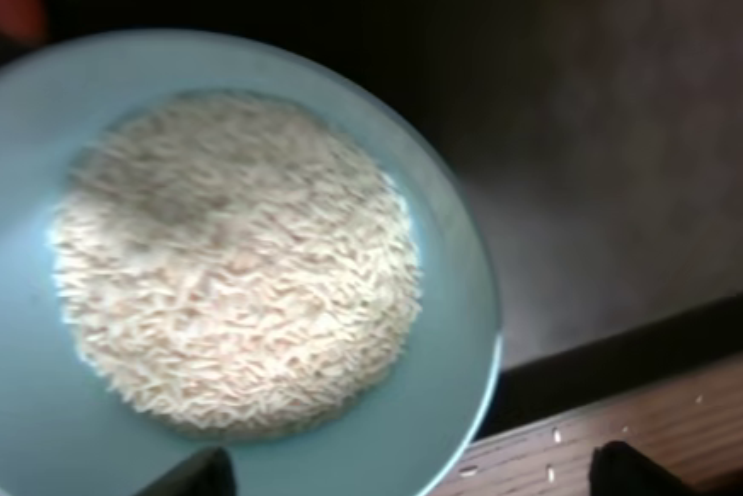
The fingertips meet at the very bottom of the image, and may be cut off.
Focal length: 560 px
Operator: How far should I advance the hand so its fingertips are level with the light-blue cup?
Robot: 0.028 m.
Operator: Could you tell me how far to the left or right the light-blue cup is from the fingers?
Robot: Left by 0.089 m.
